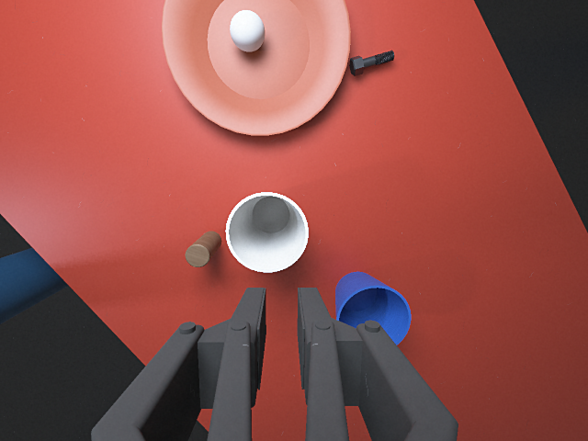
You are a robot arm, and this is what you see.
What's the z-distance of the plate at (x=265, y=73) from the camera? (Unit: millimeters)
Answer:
350 mm
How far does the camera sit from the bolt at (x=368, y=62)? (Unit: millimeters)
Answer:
343 mm
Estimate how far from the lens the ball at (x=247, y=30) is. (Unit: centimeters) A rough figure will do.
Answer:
31 cm
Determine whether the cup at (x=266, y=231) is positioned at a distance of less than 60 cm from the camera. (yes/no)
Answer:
Yes
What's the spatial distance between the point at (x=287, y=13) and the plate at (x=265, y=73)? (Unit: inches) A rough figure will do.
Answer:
3 in
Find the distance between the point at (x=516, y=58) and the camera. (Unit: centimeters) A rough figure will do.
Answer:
111 cm
